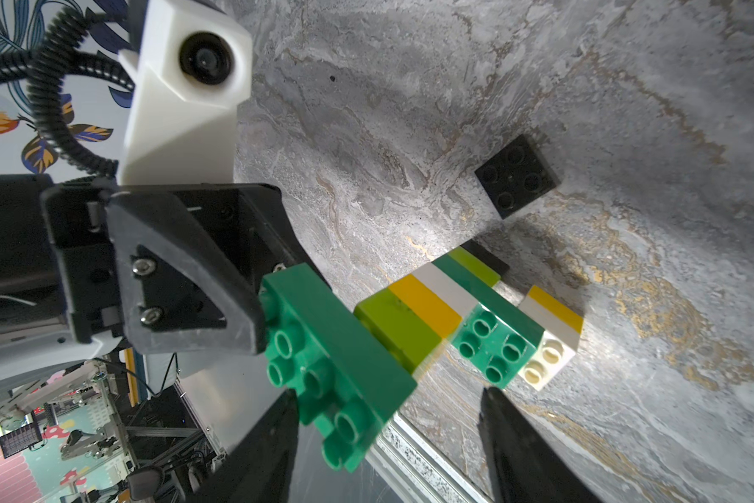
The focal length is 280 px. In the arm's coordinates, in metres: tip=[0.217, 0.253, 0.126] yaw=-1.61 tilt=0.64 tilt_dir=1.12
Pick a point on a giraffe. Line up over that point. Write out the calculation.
Giraffe: pixel (423, 303)
Spot straight below the gripper: (396, 404)
Offset right in the image ≈ -0.010 m, ignoring height (the point only appears right of the landing spot because of the viewpoint)
Offset up in the image ≈ 0.020 m
Image right, in the arm's axes = (cos(yaw), sin(yaw)) = (cos(-1.61), sin(-1.61)) = (-0.039, -0.999)
Image up, in the arm's axes = (-sin(yaw), cos(yaw)) = (0.999, -0.039)
Move = offset right × image right + offset up × image up = -0.010 × (-0.039, -0.999) + 0.020 × (0.999, -0.039) = (0.020, 0.009) m
New position = tip + move = (0.217, 0.253) + (0.020, 0.009) = (0.237, 0.262) m
Distance to move = √(0.020² + 0.009²) = 0.022 m
Lined up before the move (within 0.02 m)? 0.022 ≥ 0.02, so no
